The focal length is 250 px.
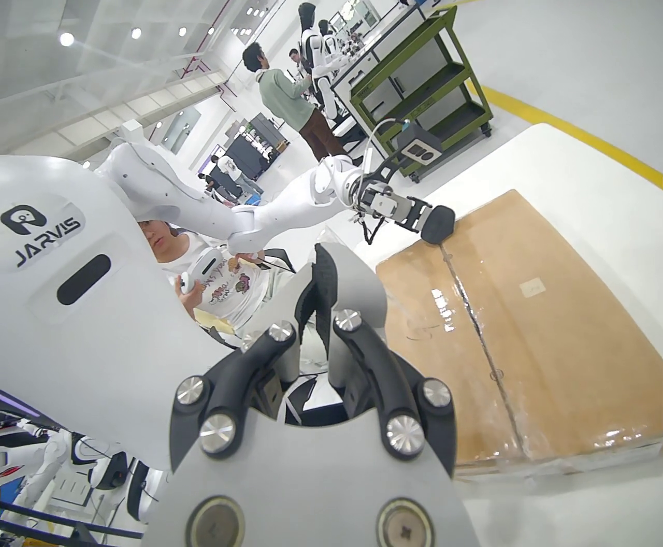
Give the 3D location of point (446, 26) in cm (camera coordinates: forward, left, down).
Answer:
(119.9, -65.0, -124.1)

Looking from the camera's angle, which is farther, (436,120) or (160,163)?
(436,120)

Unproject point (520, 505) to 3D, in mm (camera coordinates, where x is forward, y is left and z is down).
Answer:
(262, -243, 301)

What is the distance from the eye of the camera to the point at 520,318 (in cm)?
24.1

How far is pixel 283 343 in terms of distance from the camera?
7.7 cm

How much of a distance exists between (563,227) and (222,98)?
6545mm

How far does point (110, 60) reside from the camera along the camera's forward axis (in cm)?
392.2

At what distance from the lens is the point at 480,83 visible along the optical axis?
1869 mm

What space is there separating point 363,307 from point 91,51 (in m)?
6.080

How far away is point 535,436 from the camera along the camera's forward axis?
183 millimetres

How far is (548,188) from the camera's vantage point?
0.460 m

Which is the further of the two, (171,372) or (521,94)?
(521,94)

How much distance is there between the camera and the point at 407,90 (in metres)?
1.621

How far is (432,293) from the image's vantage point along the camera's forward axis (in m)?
0.338

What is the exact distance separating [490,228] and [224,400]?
372 millimetres

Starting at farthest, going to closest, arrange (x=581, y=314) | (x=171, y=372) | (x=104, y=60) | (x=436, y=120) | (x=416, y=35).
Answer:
1. (x=104, y=60)
2. (x=436, y=120)
3. (x=416, y=35)
4. (x=171, y=372)
5. (x=581, y=314)

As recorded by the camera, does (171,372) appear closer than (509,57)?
Yes

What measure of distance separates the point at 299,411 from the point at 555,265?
932 mm

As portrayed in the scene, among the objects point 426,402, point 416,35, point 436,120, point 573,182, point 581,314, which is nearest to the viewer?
point 426,402

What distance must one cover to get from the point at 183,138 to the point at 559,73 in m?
6.341

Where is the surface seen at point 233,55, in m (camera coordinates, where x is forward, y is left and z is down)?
(5.437, 2.065, -4.757)

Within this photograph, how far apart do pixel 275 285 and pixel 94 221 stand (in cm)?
82.8

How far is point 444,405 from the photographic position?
6.3cm
